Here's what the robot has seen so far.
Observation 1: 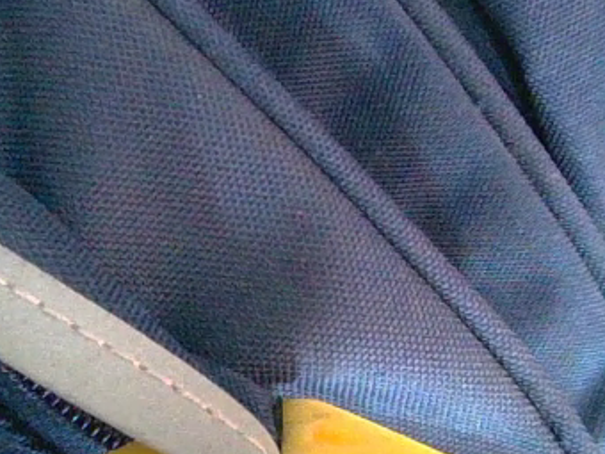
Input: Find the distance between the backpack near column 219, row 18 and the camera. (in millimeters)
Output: 101 mm or so.
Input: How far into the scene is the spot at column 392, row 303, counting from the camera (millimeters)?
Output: 96 mm, roughly.
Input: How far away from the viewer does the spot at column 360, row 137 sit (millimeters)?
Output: Roughly 106 mm.
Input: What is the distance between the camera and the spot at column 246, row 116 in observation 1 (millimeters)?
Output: The camera is 94 mm from the spot at column 246, row 116 in observation 1.
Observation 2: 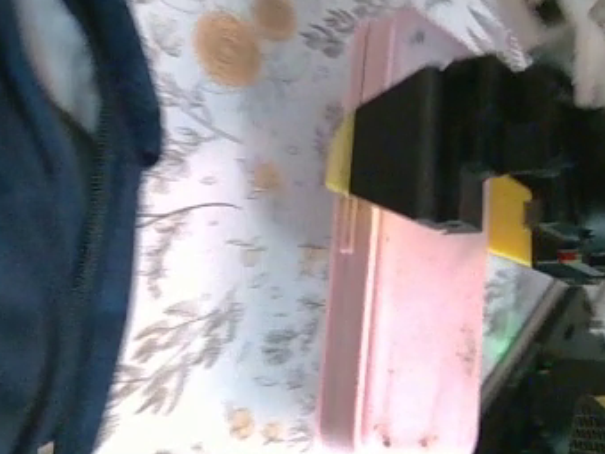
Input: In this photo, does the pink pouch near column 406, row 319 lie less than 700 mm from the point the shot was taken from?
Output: Yep
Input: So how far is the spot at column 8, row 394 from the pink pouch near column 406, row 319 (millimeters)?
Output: Somewhere around 169 mm.
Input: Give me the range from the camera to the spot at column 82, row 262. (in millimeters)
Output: Maybe 213 mm.
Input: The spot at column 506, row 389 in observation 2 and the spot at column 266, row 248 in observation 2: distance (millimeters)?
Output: That's roughly 210 mm.
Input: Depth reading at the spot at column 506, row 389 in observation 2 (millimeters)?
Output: Approximately 458 mm.
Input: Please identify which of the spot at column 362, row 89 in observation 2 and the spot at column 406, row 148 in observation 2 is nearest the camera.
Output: The spot at column 406, row 148 in observation 2 is the nearer one.
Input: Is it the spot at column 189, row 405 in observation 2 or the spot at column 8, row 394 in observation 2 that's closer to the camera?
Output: the spot at column 8, row 394 in observation 2
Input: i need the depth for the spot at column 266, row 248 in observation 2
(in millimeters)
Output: The camera is 341 mm from the spot at column 266, row 248 in observation 2.
